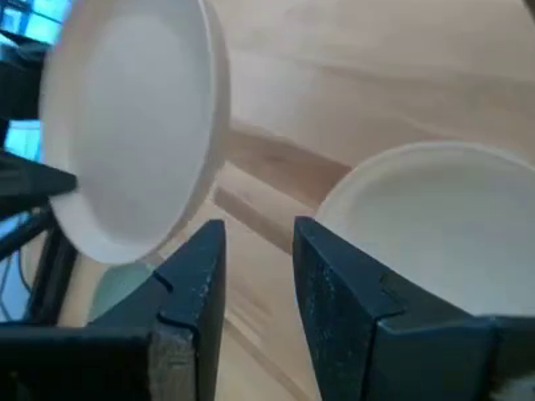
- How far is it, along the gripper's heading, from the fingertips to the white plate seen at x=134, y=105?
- 18.3 cm along the approach axis.
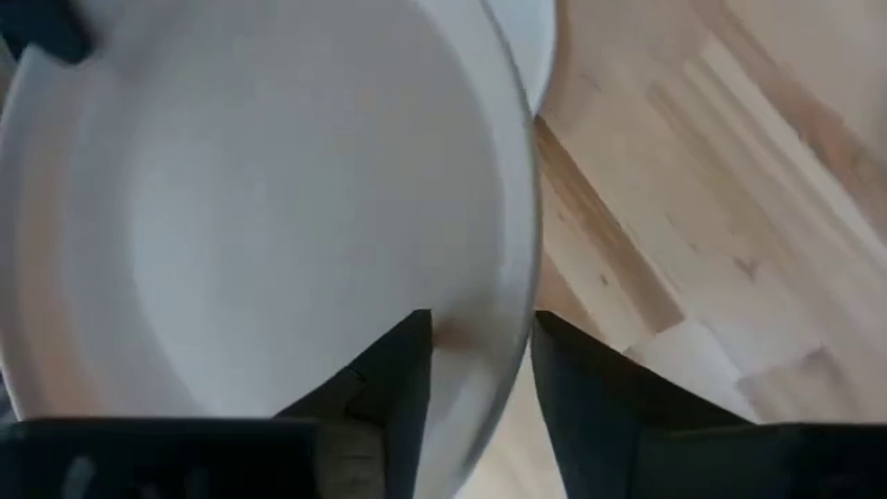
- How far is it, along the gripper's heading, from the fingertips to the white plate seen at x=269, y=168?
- 4.3 cm along the approach axis.
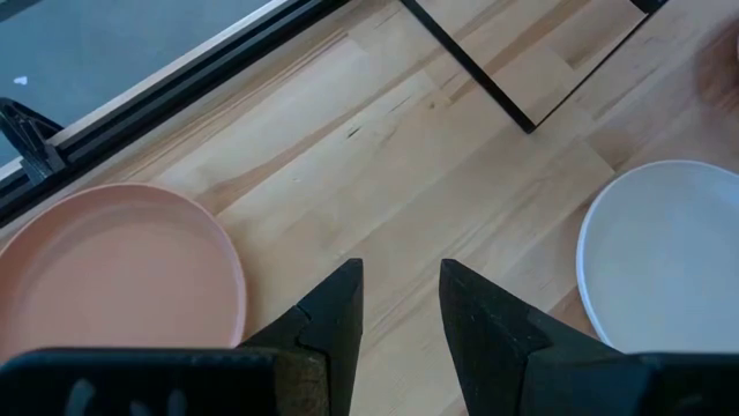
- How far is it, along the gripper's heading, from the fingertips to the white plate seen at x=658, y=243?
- 18.2 cm along the approach axis.
